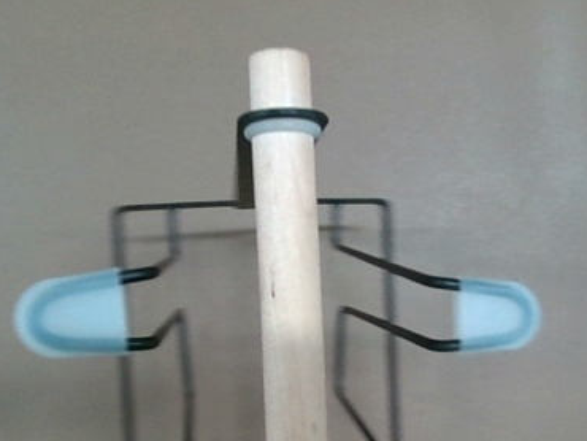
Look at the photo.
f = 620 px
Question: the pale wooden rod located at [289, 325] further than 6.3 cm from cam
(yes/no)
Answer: yes

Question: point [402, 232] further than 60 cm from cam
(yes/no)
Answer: no

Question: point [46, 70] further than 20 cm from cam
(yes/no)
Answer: yes

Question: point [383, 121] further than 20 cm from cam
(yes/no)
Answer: yes

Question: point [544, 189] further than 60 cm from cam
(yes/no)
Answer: no

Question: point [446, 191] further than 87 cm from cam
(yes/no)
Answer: no

